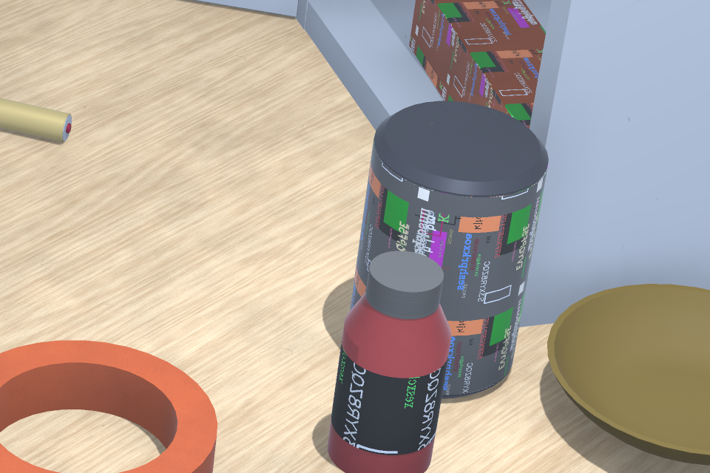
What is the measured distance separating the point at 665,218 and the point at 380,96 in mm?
194

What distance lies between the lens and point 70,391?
1.150m

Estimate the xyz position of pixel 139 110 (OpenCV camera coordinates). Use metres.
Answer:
(-0.107, -0.062, 1.370)

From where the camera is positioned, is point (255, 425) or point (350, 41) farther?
point (350, 41)

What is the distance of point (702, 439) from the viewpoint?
3.880 ft

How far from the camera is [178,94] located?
4.553ft

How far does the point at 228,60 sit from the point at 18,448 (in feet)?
1.154

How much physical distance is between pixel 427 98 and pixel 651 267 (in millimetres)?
179

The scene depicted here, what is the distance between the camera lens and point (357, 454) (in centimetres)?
113.2

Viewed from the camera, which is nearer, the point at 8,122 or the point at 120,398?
the point at 120,398

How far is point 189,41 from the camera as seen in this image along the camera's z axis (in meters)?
1.437

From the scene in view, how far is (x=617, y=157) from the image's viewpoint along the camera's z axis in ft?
3.978

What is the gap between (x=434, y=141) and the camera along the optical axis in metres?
1.158

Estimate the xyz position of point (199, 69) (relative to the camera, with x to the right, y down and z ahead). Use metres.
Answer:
(-0.079, -0.085, 1.413)

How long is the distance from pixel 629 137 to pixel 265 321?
18.0cm

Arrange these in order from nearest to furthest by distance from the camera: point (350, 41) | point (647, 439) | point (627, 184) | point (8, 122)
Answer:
point (647, 439), point (627, 184), point (8, 122), point (350, 41)

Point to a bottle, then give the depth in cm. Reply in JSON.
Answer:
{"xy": [391, 369], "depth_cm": 110.6}

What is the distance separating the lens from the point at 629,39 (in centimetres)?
117.9
